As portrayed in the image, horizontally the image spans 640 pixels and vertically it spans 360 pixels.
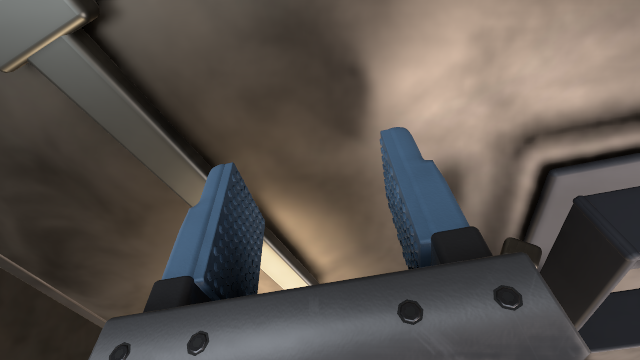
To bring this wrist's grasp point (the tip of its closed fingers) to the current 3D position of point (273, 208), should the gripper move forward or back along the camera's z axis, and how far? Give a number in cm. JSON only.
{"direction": "forward", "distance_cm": 4.6}

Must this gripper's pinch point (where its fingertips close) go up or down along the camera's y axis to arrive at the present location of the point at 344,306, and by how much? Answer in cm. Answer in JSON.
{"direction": "down", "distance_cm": 2.5}

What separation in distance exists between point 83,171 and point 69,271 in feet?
0.328

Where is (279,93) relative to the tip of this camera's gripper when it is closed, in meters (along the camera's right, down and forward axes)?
(-0.015, -0.037, -0.001)

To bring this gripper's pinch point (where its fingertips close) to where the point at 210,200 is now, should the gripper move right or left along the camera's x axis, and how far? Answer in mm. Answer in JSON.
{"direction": "left", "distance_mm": 36}

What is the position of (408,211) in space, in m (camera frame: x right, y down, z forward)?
(0.025, 0.009, 0.085)

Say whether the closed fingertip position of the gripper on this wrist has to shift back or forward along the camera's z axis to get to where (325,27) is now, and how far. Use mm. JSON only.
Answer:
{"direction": "back", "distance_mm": 17}

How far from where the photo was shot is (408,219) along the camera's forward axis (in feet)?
0.290

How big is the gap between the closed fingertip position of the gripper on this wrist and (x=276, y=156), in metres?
0.031

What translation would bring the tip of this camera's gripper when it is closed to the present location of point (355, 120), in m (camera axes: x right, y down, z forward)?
(0.018, -0.028, 0.010)

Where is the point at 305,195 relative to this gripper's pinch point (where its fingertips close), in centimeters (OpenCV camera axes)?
(-0.6, 0.8, 4.0)

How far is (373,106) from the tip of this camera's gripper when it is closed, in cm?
4.2

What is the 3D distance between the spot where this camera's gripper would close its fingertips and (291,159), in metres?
0.028

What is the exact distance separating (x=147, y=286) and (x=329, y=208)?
5.96 inches

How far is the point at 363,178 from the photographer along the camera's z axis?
0.165 meters

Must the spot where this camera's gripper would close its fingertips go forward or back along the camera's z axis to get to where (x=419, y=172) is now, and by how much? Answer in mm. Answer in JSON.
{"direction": "back", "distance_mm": 38}

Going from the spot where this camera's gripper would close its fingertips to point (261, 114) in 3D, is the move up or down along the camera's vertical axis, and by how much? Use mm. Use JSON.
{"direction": "up", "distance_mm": 29}

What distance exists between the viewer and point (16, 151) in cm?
14.3

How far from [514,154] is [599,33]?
0.059 meters

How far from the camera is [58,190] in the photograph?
16.0 centimetres
